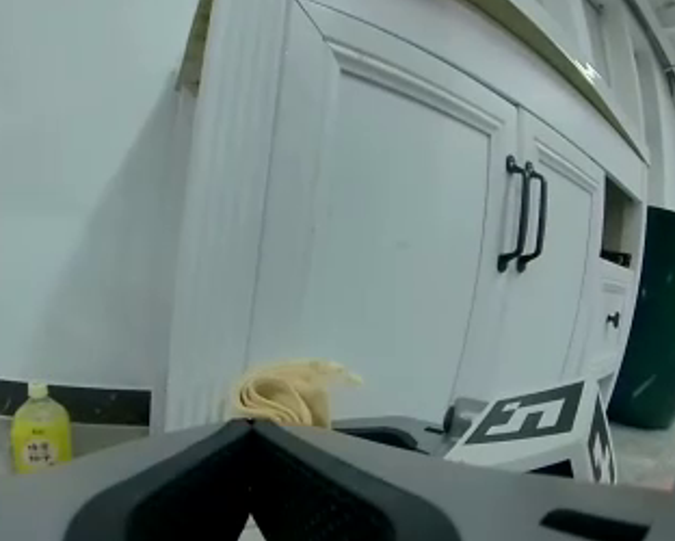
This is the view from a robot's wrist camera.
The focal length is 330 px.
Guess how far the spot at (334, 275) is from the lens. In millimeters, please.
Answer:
about 251 millimeters
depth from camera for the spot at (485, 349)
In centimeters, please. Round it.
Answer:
about 37 centimeters
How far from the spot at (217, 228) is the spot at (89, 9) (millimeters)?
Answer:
about 719 millimeters
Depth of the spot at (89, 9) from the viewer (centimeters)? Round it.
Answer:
about 44 centimeters
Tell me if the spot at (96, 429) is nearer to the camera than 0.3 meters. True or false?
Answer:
false
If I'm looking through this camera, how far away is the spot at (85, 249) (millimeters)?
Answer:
about 517 millimeters
